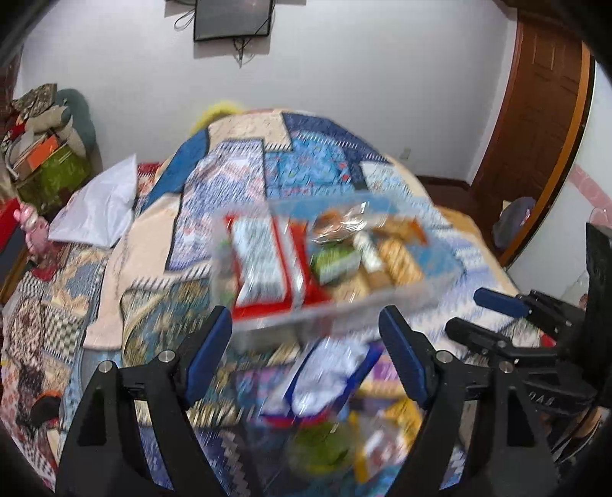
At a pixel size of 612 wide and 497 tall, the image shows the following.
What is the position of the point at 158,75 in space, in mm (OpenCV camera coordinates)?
(-818, -946, 838)

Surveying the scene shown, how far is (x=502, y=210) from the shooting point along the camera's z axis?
1334mm

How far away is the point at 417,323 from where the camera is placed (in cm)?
25.2

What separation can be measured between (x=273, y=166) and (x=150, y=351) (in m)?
0.415

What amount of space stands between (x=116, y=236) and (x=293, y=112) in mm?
659

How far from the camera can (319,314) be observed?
184 millimetres

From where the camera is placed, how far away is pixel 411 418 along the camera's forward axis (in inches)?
6.24

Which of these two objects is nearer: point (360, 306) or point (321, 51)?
point (360, 306)

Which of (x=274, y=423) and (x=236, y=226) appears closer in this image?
(x=274, y=423)

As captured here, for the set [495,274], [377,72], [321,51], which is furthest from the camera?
[377,72]

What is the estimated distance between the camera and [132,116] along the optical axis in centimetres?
94.6

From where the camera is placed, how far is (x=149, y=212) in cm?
36.3

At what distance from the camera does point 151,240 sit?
32.6 centimetres

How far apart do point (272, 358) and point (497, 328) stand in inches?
11.66

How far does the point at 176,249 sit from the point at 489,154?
2.282 metres

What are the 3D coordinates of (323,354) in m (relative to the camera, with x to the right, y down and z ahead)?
(0.013, 0.083, 0.168)

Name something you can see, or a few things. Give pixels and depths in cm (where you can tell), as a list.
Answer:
- white pillow [100, 206]
- clear plastic bin [344, 310]
- wooden door [536, 114]
- red-and-white packet [264, 263]: 19.5 cm
- screen [233, 19]
- green packet [337, 263]: 22.2 cm

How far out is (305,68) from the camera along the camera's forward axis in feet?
3.383
